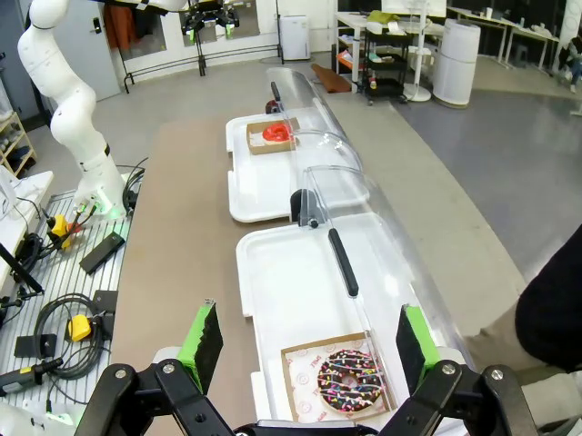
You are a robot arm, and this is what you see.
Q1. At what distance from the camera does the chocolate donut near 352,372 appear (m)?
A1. 0.424m

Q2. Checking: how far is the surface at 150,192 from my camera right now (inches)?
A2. 31.3in

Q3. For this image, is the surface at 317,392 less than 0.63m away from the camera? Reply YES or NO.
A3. YES

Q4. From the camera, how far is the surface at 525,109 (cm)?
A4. 298.8cm

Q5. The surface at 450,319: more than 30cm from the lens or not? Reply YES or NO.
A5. YES

